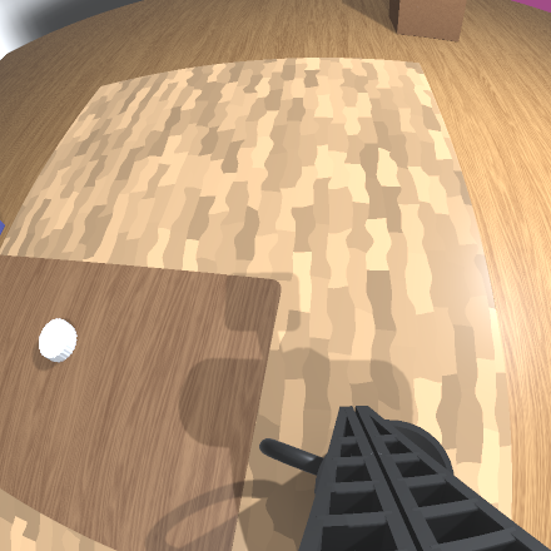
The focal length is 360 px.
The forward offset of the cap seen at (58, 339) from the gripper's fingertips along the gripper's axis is 17.4 cm.
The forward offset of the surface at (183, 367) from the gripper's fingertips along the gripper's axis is 16.4 cm.
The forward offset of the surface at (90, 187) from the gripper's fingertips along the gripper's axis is 31.6 cm.
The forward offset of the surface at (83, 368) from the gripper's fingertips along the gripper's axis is 16.8 cm.
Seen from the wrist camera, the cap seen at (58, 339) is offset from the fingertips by 23.8 cm left.
